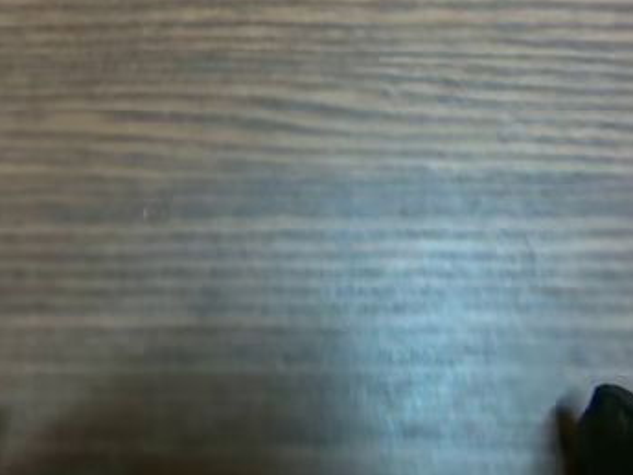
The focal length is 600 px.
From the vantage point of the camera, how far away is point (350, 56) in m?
0.129

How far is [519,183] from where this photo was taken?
0.122 meters

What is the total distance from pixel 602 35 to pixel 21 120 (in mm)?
127

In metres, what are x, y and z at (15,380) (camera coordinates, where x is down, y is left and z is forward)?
(0.026, 0.055, 0.105)

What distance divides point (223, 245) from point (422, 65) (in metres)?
0.058

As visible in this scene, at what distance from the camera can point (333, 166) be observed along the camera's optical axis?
0.121 metres

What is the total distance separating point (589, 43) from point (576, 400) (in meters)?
0.075

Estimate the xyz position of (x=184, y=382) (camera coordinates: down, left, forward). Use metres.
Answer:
(0.026, 0.024, 0.107)

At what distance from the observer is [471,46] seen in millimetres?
131

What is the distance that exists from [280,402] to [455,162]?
2.27 inches

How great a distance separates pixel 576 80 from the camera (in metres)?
0.129

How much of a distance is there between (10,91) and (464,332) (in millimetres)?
105

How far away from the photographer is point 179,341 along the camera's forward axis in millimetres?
109

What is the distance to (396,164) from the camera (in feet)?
0.398

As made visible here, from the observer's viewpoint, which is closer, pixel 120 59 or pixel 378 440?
pixel 378 440

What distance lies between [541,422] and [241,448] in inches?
2.05

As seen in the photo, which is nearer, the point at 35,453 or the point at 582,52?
the point at 35,453

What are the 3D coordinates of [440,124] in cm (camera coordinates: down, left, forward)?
(-2.3, -2.5, 12.5)

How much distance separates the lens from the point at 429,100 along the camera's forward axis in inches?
4.97

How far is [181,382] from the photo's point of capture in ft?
0.350

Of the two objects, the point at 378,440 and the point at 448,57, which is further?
the point at 448,57
